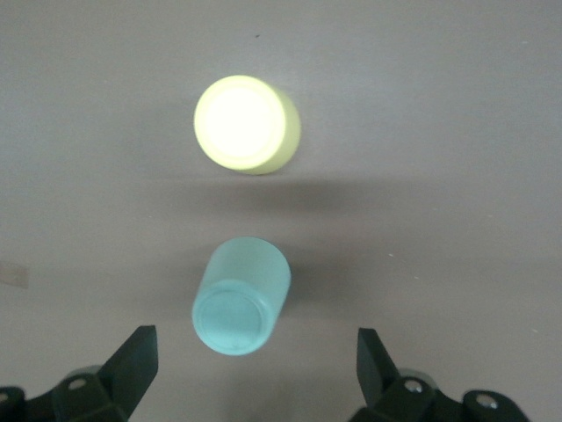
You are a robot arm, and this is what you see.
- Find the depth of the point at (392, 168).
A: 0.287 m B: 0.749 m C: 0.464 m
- A: 0.287 m
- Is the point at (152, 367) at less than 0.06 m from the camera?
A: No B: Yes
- A: No
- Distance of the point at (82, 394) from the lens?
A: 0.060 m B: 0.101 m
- B: 0.101 m
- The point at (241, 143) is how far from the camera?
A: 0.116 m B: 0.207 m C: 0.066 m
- B: 0.207 m
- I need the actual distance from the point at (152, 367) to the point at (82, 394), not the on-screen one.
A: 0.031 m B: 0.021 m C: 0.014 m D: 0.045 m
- D: 0.045 m
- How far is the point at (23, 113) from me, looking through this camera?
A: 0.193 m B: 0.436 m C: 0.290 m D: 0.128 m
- C: 0.290 m
